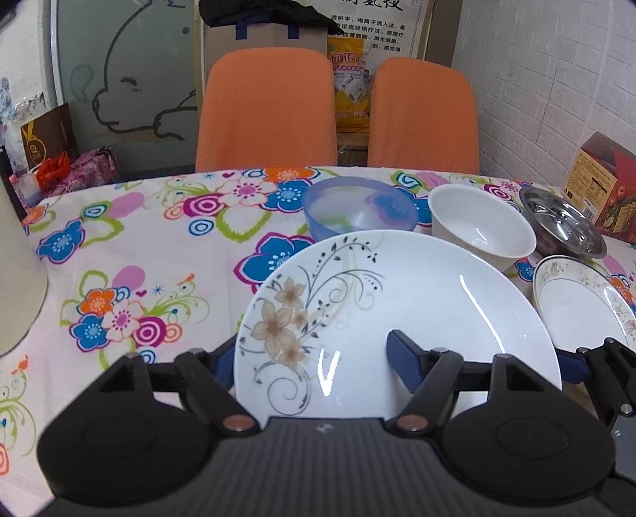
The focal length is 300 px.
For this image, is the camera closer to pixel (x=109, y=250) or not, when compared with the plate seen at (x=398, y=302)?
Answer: No.
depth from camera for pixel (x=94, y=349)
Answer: 0.166 m.
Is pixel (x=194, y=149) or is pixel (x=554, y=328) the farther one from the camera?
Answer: Pixel (x=194, y=149).
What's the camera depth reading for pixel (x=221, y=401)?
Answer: 0.068 m.
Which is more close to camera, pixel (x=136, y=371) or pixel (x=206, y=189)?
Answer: Pixel (x=136, y=371).
